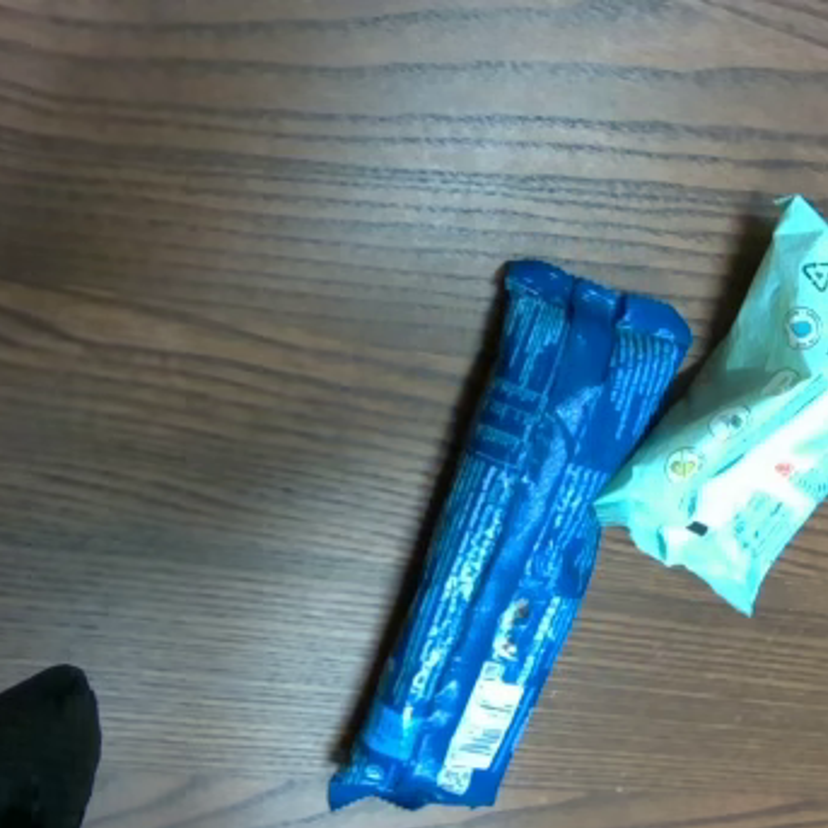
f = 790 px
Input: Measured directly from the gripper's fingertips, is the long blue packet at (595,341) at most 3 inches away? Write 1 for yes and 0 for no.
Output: 0
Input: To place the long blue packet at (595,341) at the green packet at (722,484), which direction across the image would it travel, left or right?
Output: Right.
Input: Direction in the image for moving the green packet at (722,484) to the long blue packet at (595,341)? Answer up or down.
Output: Up.
